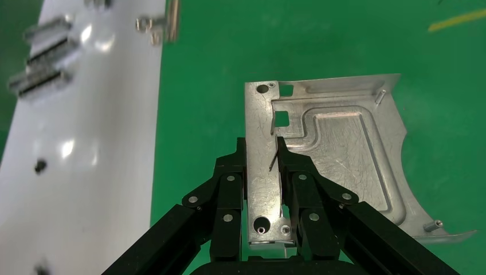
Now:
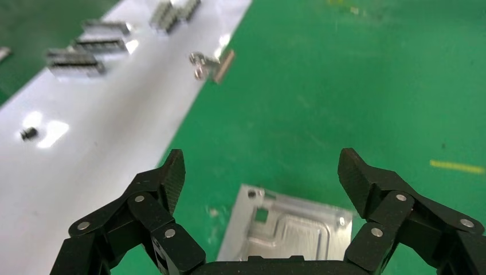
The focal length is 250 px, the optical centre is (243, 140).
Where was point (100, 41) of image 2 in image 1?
[50, 47]
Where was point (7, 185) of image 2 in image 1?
[49, 214]
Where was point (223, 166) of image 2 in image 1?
[215, 122]
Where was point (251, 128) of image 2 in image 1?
[226, 73]
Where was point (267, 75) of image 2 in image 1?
[221, 8]
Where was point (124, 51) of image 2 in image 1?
[77, 46]
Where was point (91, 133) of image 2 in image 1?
[90, 141]
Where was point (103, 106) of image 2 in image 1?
[87, 112]
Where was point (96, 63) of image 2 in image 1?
[59, 73]
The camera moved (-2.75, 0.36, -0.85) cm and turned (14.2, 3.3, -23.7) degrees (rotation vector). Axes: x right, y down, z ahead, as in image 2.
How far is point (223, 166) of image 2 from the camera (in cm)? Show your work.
Same point in image 1: (215, 122)
Lens distortion: small
Corrected for the turn = (215, 122) rotated by (-14.2, -3.3, 23.7) degrees = (197, 170)
Parallax in x = 197 − 223 = -26 px
Pixels from centre = 197 − 243 = -46 px
Depth = (focal length × move right − pixels from centre × move ahead) / parallax = (250 × (-2.75) − (-46) × (-0.85)) / (-26) = (-687.5 − 39.1) / (-26) = -726.6 / (-26) = 27.9 cm
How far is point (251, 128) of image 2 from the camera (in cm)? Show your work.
Same point in image 1: (226, 73)
Lens distortion: small
Corrected for the turn = (226, 73) rotated by (-14.2, -3.3, 23.7) degrees = (228, 131)
Parallax in x = 228 − 251 = -23 px
Pixels from centre = 228 − 243 = -15 px
Depth = (focal length × move right − pixels from centre × move ahead) / parallax = (250 × (-2.75) − (-15) × (-0.85)) / (-23) = (-687.5 − 12.75) / (-23) = -700.25 / (-23) = 30.4 cm
